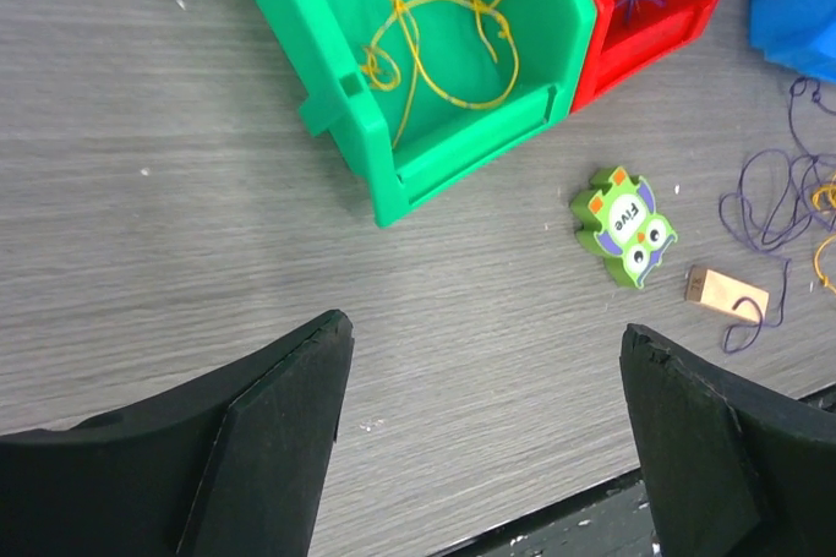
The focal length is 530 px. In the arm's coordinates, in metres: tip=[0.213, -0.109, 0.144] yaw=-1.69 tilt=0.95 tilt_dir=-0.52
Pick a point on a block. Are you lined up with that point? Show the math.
Block: at (716, 290)
Where the gripper would land if it went straight down: (358, 295)
Gap right in the image ≈ 0.253 m
Gap up in the image ≈ -0.006 m
Image right, in the arm's axes = (cos(yaw), sin(yaw)) = (cos(-1.69), sin(-1.69)) = (-0.119, -0.993)
Image up, in the arm's axes = (-sin(yaw), cos(yaw)) = (0.993, -0.119)
Move = gap right × image right + gap up × image up = 0.253 × (-0.119, -0.993) + (-0.006) × (0.993, -0.119) = (-0.036, -0.251) m
New position = tip + move = (0.213, -0.109) + (-0.036, -0.251) = (0.177, -0.360) m
Distance to move = √((-0.036)² + (-0.251)²) = 0.254 m
Lined up (within 0.02 m)? 0.254 ≥ 0.02, so no
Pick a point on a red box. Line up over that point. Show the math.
Red box: at (637, 39)
Where the gripper would land if it went straight down: (358, 295)
Gap right in the image ≈ 0.144 m
Gap up in the image ≈ 0.140 m
Image right, in the arm's axes = (cos(yaw), sin(yaw)) = (cos(-1.69), sin(-1.69)) = (-0.119, -0.993)
Image up, in the arm's axes = (-sin(yaw), cos(yaw)) = (0.993, -0.119)
Move = gap right × image right + gap up × image up = 0.144 × (-0.119, -0.993) + 0.140 × (0.993, -0.119) = (0.122, -0.160) m
New position = tip + move = (0.213, -0.109) + (0.122, -0.160) = (0.335, -0.269) m
Distance to move = √(0.122² + (-0.160)²) = 0.201 m
Already lined up (within 0.02 m)? 0.201 ≥ 0.02, so no
